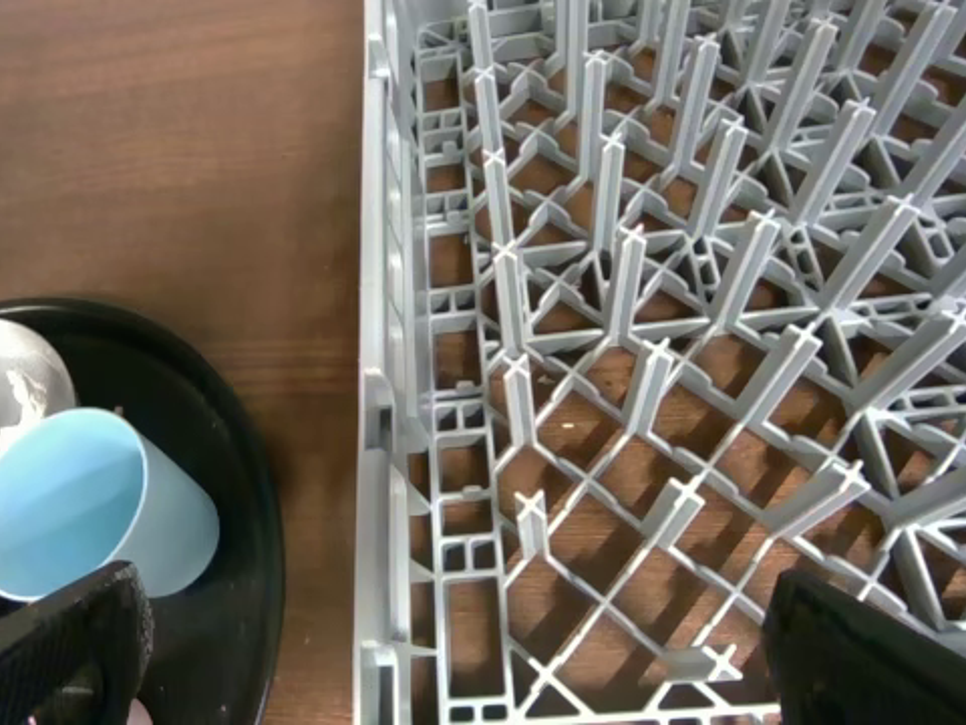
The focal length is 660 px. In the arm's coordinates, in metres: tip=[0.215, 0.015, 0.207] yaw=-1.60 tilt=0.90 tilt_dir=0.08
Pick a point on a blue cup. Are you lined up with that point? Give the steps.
Blue cup: pixel (89, 502)
Spot straight below the gripper: (520, 660)
Error right in the picture ≈ -0.199 m
Error up in the picture ≈ 0.066 m
Picture right, in the arm's axes = (cos(yaw), sin(yaw)) = (cos(-1.60), sin(-1.60)) = (-0.029, -1.000)
Picture up, in the arm's axes = (-sin(yaw), cos(yaw)) = (1.000, -0.029)
Move = error right × picture right + error up × picture up = -0.199 × (-0.029, -1.000) + 0.066 × (1.000, -0.029) = (0.072, 0.197) m
Target = tip + move = (0.215, 0.015) + (0.072, 0.197) = (0.287, 0.212) m
Distance to move = √(0.072² + 0.197²) = 0.210 m
Lined up (within 0.02 m)? 0.210 ≥ 0.02, so no
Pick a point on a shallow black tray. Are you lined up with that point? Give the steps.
Shallow black tray: pixel (139, 373)
Spot straight below the gripper: (520, 660)
Error right in the picture ≈ -0.217 m
Error up in the picture ≈ 0.153 m
Picture right, in the arm's axes = (cos(yaw), sin(yaw)) = (cos(-1.60), sin(-1.60)) = (-0.029, -1.000)
Picture up, in the arm's axes = (-sin(yaw), cos(yaw)) = (1.000, -0.029)
Move = error right × picture right + error up × picture up = -0.217 × (-0.029, -1.000) + 0.153 × (1.000, -0.029) = (0.159, 0.213) m
Target = tip + move = (0.215, 0.015) + (0.159, 0.213) = (0.374, 0.228) m
Distance to move = √(0.159² + 0.213²) = 0.266 m
Lined up (within 0.02 m)? 0.266 ≥ 0.02, so no
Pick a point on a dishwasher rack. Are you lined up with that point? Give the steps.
Dishwasher rack: pixel (653, 325)
Spot straight below the gripper: (520, 660)
Error right in the picture ≈ 0.073 m
Error up in the picture ≈ 0.156 m
Picture right, in the arm's axes = (cos(yaw), sin(yaw)) = (cos(-1.60), sin(-1.60)) = (-0.029, -1.000)
Picture up, in the arm's axes = (-sin(yaw), cos(yaw)) = (1.000, -0.029)
Move = error right × picture right + error up × picture up = 0.073 × (-0.029, -1.000) + 0.156 × (1.000, -0.029) = (0.154, -0.078) m
Target = tip + move = (0.215, 0.015) + (0.154, -0.078) = (0.369, -0.063) m
Distance to move = √(0.154² + (-0.078)²) = 0.173 m
Lined up (within 0.02 m)? 0.173 ≥ 0.02, so no
